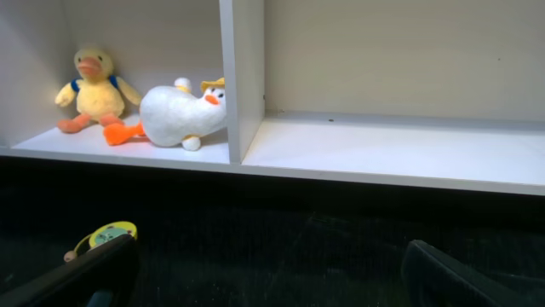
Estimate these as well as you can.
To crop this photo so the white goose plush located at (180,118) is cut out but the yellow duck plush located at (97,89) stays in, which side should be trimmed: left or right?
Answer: right
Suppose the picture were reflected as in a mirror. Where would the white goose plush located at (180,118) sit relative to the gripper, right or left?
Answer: right
